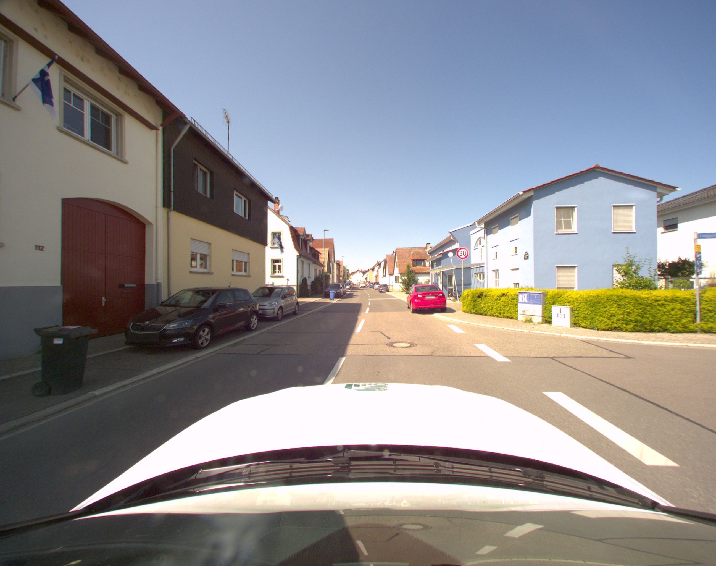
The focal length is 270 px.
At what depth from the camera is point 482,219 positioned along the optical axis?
673 inches

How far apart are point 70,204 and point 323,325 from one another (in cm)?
759

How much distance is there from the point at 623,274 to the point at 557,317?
5246 millimetres

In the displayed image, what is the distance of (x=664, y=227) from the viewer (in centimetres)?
1650

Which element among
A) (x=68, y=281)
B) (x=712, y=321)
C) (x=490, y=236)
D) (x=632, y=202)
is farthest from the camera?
(x=490, y=236)

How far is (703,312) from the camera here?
7294 mm

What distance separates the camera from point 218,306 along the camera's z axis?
7.12 meters

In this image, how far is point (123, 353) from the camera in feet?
18.4

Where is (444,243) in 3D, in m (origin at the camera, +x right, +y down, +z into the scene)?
(8.29, -3.76, 27.13)

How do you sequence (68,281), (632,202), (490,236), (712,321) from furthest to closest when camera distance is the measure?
(490,236) → (632,202) → (712,321) → (68,281)

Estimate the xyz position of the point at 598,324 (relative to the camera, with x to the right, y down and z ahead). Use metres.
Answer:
(7.00, 1.26, 7.95)

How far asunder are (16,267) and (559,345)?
1198 centimetres

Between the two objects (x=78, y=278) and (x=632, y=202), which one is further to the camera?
(x=632, y=202)

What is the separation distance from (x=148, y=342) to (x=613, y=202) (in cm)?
1820

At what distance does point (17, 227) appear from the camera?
5427 millimetres

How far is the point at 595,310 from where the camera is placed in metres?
8.03

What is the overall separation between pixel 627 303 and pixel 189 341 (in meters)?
11.6

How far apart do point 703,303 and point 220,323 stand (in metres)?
13.2

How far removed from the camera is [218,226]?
12.7m

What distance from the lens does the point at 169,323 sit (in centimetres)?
603

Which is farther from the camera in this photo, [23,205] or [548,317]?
[548,317]

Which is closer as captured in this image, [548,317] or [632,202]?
[548,317]

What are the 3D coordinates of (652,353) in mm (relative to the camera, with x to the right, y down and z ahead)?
(6073, 1499, 5628)
